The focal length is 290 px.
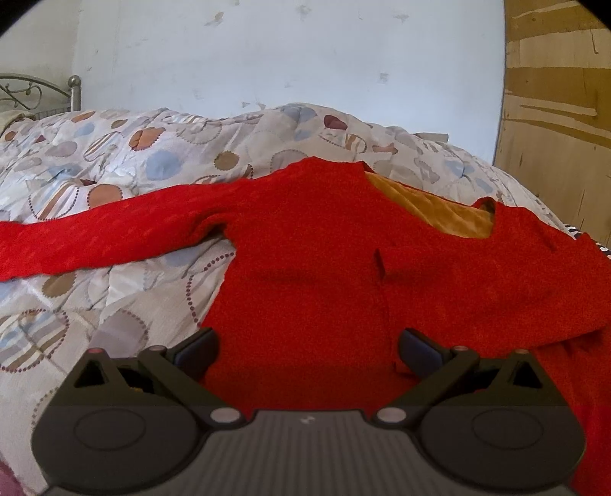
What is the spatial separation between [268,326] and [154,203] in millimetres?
192

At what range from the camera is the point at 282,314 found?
0.141 meters

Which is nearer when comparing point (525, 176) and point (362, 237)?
point (362, 237)

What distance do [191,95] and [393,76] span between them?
0.907 metres

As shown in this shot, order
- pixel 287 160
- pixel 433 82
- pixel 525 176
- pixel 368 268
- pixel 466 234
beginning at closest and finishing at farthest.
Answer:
pixel 368 268 < pixel 466 234 < pixel 287 160 < pixel 525 176 < pixel 433 82

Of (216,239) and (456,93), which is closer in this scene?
(216,239)

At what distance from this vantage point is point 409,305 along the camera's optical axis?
15.0cm

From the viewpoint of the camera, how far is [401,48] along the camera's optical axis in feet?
2.956

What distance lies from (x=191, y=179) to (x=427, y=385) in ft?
1.103

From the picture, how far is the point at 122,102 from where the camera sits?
1.050 metres

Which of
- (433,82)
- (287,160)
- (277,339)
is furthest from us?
(433,82)

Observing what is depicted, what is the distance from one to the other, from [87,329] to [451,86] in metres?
1.402

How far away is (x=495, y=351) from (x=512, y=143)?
1266 millimetres

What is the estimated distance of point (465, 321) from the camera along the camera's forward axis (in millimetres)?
140

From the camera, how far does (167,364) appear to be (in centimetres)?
8.0

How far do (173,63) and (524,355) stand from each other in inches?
59.05

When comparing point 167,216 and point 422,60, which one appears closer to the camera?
point 167,216

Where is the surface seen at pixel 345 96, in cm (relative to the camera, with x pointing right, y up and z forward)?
(15.7, 71.0, 104.3)

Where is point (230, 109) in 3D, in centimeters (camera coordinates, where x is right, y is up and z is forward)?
(-34.8, 68.8, 109.3)

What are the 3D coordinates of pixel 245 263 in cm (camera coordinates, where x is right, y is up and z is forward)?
(-4.0, 0.0, 17.8)

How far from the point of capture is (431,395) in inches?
2.61

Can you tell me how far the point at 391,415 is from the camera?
0.058m

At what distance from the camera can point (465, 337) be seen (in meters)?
0.130
